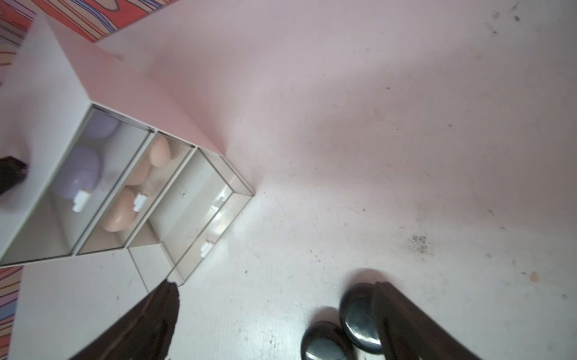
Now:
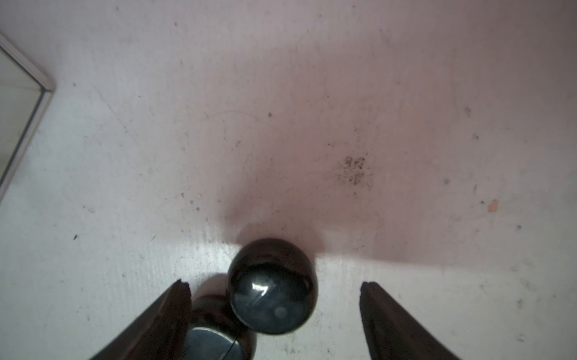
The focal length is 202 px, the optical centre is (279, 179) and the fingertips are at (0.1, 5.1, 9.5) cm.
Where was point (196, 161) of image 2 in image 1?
[321, 233]
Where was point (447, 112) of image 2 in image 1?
[477, 212]
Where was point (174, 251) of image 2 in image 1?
[302, 287]
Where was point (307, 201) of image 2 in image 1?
[389, 261]
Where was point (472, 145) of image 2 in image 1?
[501, 233]
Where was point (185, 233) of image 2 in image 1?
[310, 276]
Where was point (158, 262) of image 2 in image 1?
[291, 294]
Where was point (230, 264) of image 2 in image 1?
[339, 300]
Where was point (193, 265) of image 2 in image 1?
[313, 298]
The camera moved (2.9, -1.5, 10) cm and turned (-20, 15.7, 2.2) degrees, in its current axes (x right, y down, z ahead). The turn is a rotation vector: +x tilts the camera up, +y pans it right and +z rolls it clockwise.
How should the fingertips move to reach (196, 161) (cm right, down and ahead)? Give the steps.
Match in image 1: (321, 233)
Lens distortion: small
With the camera's turn undone = (321, 233) rotated by (20, -15.7, -2.2) degrees = (265, 160)
Disparity in x = 265 - 196 = 69 px
Pixels from centre = 265 - 279 = -14 px
Depth = (focal length * move right - pixels from centre * move ahead) / disparity = (202 * 2.9 - (-14) * 10) / 69 = (585.8 - (-140)) / 69 = 725.8 / 69 = 10.5 cm
Right of the camera = (x - centre x) * depth / focal length = (196 - 279) * 10.5 / 202 = -4.3 cm
Down from the camera = (y - centre y) * depth / focal length = (161 - 179) * 10.5 / 202 = -0.9 cm
Offset = (right, down, depth) - fingertips = (-4.3, -0.9, 10.5) - (0.1, 5.1, 9.5) = (-4.4, -6.0, 1.0) cm
Would closing now pinch that exact spot? no
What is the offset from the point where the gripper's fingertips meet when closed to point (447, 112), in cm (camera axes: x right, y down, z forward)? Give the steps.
Match in image 1: (477, 212)
Lens distortion: small
With the camera's turn undone = (477, 212) rotated by (20, -15.7, -2.2) degrees = (391, 135)
Disparity in x = 391 - 447 = -56 px
Pixels from centre = 391 - 279 = 112 px
Depth = (focal length * move right - pixels from centre * move ahead) / disparity = (202 * 2.9 - 112 * 10) / (-56) = (585.8 - 1120) / (-56) = -534.2 / (-56) = 9.5 cm
Right of the camera ~ 8.0 cm
Down from the camera ~ -3.0 cm
Offset = (right, down, depth) - fingertips = (8.0, -3.0, 9.5) - (0.1, 5.1, 9.5) = (7.9, -8.1, 0.0) cm
Would closing now pinch that exact spot? no
